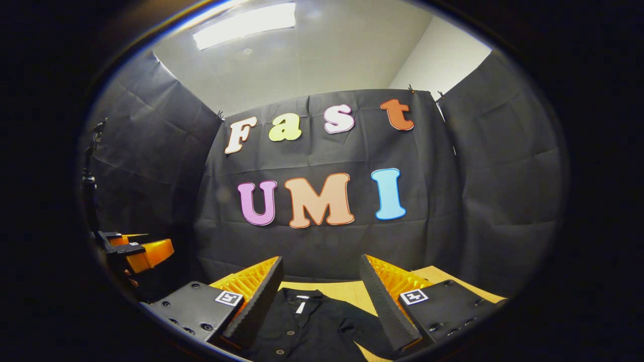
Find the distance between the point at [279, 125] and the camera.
around 1014 mm
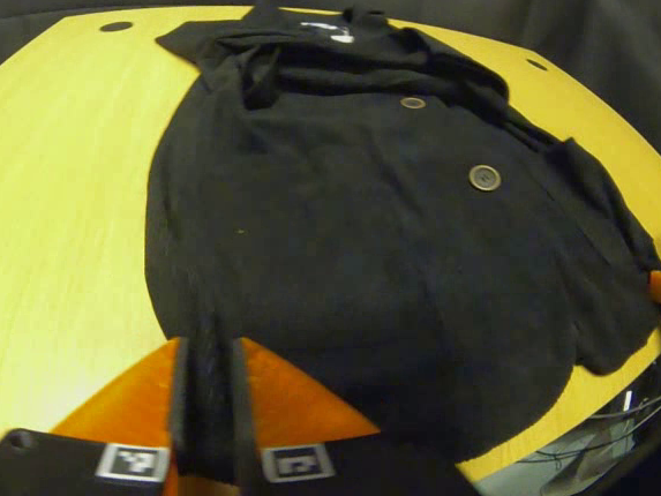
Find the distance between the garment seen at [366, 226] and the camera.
around 188 mm
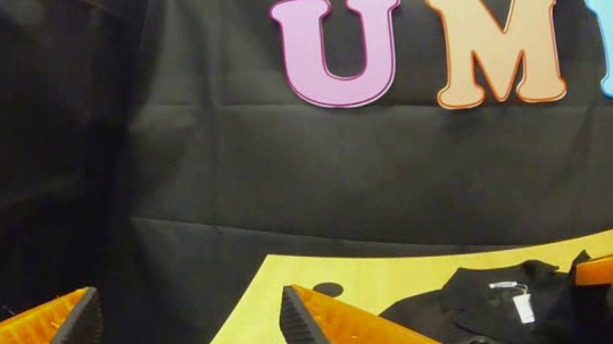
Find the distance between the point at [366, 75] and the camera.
around 782 mm
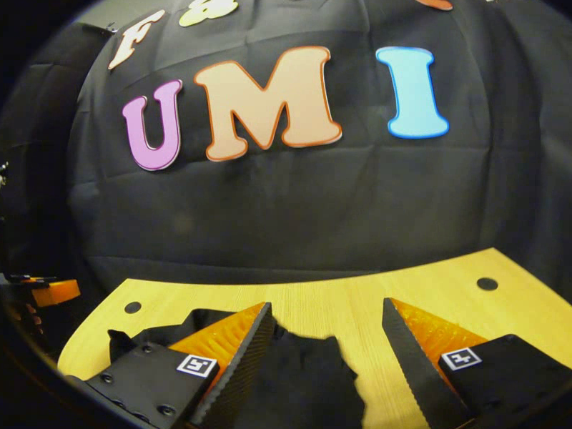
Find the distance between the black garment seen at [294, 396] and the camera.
around 213 mm
